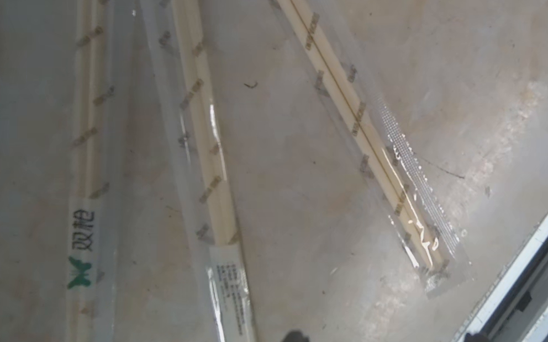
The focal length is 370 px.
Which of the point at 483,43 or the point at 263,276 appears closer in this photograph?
the point at 483,43

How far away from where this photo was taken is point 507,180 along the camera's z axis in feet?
0.471

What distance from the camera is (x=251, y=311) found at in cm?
18.1

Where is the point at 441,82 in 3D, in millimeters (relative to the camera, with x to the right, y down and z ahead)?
(69, -34, 141)

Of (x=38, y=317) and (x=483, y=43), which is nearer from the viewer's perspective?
(x=483, y=43)

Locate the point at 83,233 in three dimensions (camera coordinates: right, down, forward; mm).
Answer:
(-76, 23, 187)

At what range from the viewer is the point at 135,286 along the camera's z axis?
18.9 centimetres

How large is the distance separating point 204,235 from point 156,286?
3.1 cm

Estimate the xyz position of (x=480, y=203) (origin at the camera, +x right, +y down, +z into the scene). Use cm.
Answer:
(9.0, 1.5, 14.8)

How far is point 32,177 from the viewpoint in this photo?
0.188m

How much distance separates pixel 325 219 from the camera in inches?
6.52

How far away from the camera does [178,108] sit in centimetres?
16.8

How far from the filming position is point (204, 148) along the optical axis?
0.169 meters

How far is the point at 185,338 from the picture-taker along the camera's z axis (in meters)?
0.190

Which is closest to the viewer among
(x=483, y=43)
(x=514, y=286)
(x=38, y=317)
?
(x=483, y=43)

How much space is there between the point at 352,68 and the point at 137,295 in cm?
13.2

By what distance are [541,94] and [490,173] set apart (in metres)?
0.039

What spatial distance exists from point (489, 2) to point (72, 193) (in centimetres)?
18.9

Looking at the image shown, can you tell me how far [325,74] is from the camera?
0.495 feet

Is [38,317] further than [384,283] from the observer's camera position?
Yes

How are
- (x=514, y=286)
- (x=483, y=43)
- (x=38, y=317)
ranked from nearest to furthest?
1. (x=483, y=43)
2. (x=514, y=286)
3. (x=38, y=317)

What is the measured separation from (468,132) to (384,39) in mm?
52

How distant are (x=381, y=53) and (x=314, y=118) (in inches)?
1.49
